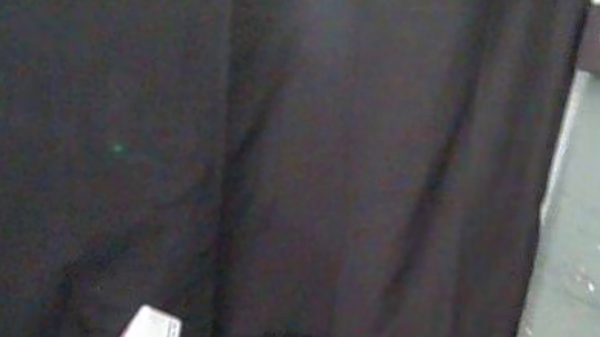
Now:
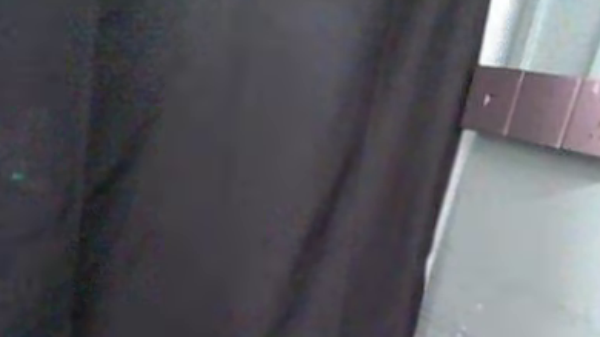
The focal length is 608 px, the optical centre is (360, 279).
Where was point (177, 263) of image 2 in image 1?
[305, 221]
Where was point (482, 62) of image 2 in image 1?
[596, 0]
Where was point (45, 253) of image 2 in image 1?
[192, 217]
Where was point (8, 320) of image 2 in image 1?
[162, 281]
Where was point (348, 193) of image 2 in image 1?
[463, 143]
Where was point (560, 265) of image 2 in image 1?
out of view
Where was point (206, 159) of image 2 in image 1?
[330, 119]
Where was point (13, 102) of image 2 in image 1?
[161, 78]
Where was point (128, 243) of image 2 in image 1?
[262, 205]
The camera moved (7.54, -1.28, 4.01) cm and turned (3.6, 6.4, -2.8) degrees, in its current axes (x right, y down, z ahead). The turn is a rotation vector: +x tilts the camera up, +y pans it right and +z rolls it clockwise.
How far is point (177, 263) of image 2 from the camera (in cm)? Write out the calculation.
Match in image 1: (305, 221)
Lens distortion: small
Corrected for the turn = (305, 221) rotated by (-3.6, -6.4, 2.8) degrees = (238, 254)
Shift in x = 238 - 177 = 61 px
Pixels from centre = 238 - 360 = -122 px
Depth = (focal length * move right - pixels from centre * move ahead) / shift = (608 * 7.54 - (-122) * 4.01) / 61 = (4584.32 - (-489.22)) / 61 = 5073.54 / 61 = 83.2 cm
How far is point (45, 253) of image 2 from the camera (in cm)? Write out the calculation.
Match in image 1: (192, 217)
Lens distortion: small
Corrected for the turn = (192, 217) rotated by (-3.6, -6.4, 2.8) degrees = (120, 244)
Shift in x = 120 - 45 = 75 px
Pixels from centre = 120 - 360 = -240 px
Depth = (focal length * move right - pixels from centre * move ahead) / shift = (608 * 7.54 - (-240) * 4.01) / 75 = (4584.32 - (-962.4)) / 75 = 5546.72 / 75 = 74.0 cm
